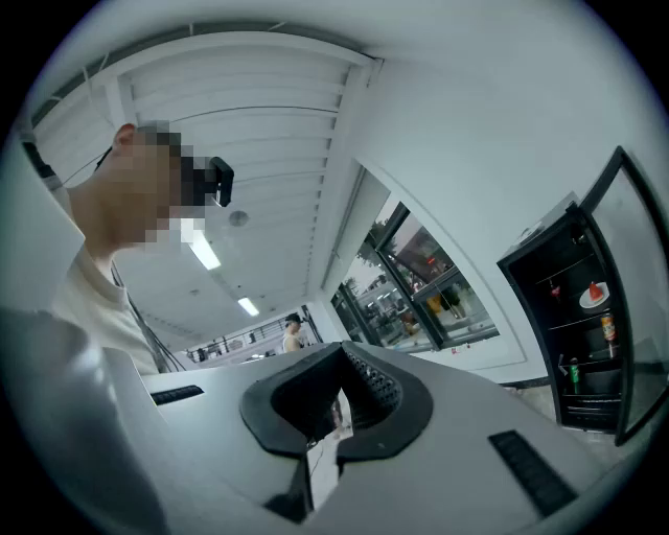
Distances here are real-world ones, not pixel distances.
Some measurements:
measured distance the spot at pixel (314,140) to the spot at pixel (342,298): 2.97 m.
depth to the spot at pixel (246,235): 2.06 m.
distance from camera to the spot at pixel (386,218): 1.74 m.
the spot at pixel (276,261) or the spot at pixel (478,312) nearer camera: The spot at pixel (478,312).
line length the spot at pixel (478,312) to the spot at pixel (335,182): 2.14 m.
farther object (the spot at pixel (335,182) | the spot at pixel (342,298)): The spot at pixel (342,298).
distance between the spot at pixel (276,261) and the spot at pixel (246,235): 0.91 m.
